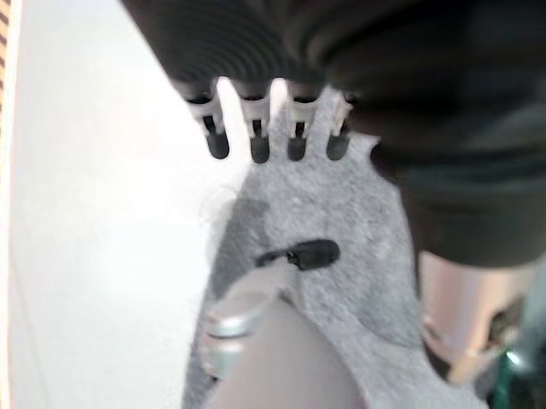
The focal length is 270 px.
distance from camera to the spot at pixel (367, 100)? 2.7 in.
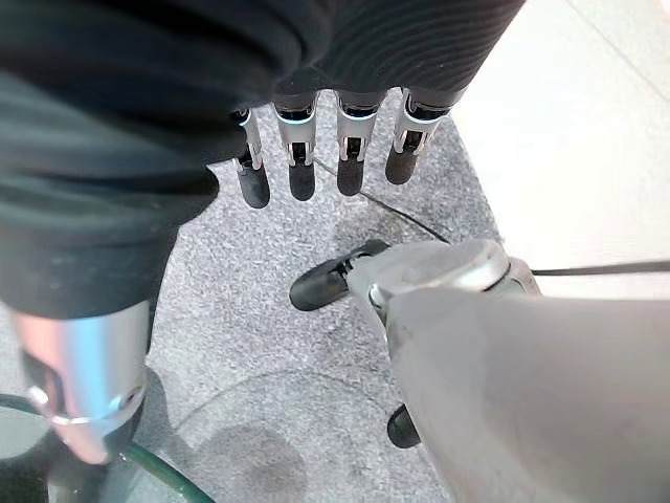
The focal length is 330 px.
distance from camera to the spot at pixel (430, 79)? 3.0 in.
